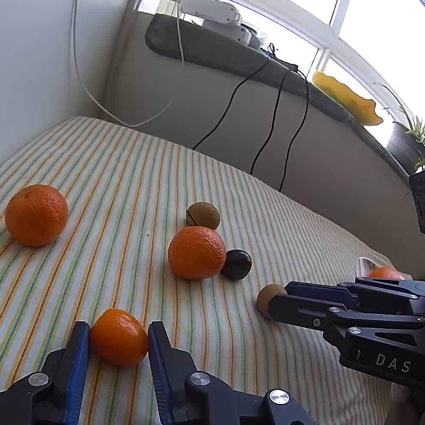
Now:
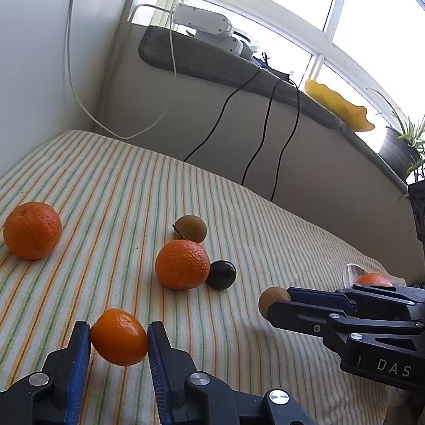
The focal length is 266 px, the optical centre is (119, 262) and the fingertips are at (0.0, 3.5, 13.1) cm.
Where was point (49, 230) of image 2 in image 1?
[55, 214]
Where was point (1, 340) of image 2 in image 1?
[1, 334]
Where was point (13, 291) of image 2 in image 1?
[15, 280]
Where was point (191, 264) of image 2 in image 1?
[207, 251]
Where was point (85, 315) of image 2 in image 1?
[93, 307]
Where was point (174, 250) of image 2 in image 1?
[188, 237]
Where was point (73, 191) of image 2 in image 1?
[79, 177]
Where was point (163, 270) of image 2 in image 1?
[177, 259]
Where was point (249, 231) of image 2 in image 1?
[261, 221]
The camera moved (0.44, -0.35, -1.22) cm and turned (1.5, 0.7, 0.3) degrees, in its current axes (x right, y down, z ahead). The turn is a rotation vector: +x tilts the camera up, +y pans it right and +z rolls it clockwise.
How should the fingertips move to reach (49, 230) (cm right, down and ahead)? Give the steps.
Match in image 1: (55, 214)
Lens distortion: small
With the camera's turn undone = (55, 214) rotated by (-1.5, -0.7, -0.3) degrees = (52, 221)
Parallax in y = 221 - 230 = -9 px, too small to triangulate
Depth by eye ≈ 16.1 cm
Right of the camera ≈ -4.4 cm
Down from the camera ≈ -2.0 cm
Offset = (right, down, depth) - fingertips = (-4.4, -2.0, 16.1) - (0.0, 3.5, 13.1) = (-4.4, -5.5, 3.0) cm
If I closed now, would that point be between the fingertips? no
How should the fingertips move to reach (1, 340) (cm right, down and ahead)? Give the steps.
Match in image 1: (1, 334)
Lens distortion: too large to triangulate
Depth by eye ≈ 12.8 cm
Right of the camera ≈ -6.3 cm
Down from the camera ≈ 4.2 cm
Offset = (right, down, depth) - fingertips = (-6.3, 4.2, 12.8) - (0.0, 3.5, 13.1) = (-6.3, 0.7, -0.3) cm
If I closed now, would that point be between the fingertips? no
